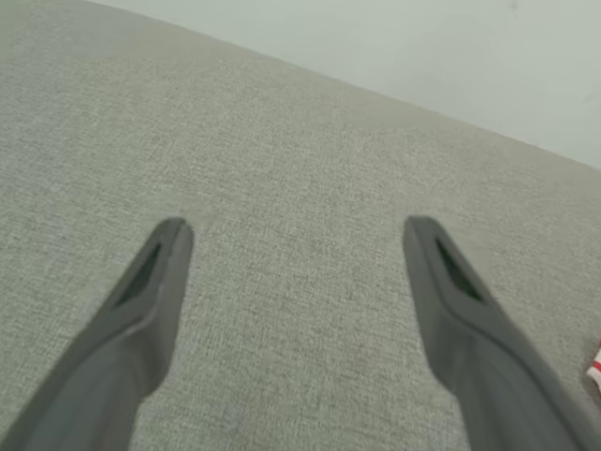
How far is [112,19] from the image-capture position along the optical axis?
414mm

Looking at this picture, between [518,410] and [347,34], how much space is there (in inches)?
26.46

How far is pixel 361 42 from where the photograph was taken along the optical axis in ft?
2.253

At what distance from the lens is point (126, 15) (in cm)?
43.0

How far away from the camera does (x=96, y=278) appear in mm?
210

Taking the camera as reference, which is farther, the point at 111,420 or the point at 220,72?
the point at 220,72

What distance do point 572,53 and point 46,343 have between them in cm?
69.8

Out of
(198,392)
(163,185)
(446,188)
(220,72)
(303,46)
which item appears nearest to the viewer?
(198,392)

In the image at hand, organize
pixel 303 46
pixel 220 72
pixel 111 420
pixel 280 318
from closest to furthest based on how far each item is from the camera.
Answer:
pixel 111 420
pixel 280 318
pixel 220 72
pixel 303 46

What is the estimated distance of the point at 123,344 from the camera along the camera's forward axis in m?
0.073

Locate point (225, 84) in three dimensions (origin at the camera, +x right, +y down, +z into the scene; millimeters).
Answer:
(-55, -101, 368)

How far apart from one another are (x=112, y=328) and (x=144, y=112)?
0.254 meters

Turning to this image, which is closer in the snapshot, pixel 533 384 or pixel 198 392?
pixel 533 384

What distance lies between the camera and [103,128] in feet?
0.929

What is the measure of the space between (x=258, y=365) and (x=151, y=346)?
131 millimetres

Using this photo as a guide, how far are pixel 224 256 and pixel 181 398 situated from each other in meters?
0.067

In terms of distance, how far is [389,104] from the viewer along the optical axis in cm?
42.0

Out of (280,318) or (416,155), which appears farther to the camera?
(416,155)

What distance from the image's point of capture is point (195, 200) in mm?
258

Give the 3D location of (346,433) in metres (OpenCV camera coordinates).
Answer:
(0.015, 0.072, 0.197)

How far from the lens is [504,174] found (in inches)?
14.79

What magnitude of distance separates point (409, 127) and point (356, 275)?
182 millimetres

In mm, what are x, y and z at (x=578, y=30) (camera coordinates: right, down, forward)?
(348, -243, 647)
